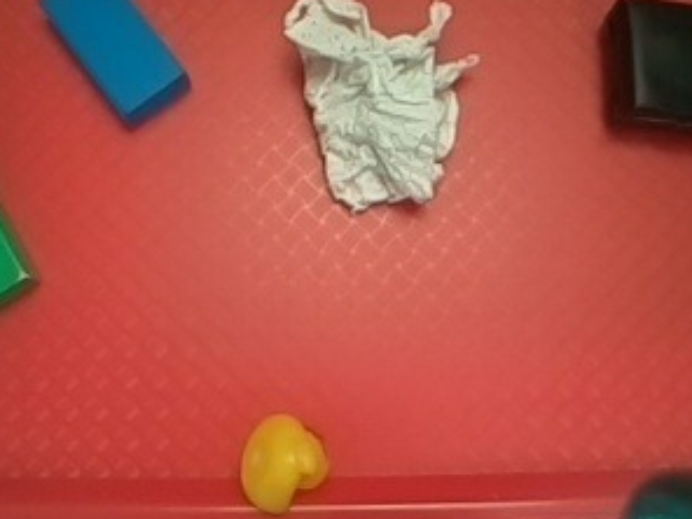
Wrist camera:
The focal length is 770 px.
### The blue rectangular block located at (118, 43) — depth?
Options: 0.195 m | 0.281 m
0.281 m

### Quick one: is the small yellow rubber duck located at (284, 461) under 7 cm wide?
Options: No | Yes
Yes

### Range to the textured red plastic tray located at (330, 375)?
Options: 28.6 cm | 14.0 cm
28.6 cm

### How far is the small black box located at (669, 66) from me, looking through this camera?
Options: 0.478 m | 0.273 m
0.273 m

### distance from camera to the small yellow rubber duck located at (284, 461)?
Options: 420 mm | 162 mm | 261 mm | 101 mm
261 mm

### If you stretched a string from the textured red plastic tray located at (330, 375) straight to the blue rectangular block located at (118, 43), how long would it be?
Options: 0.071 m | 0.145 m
0.145 m

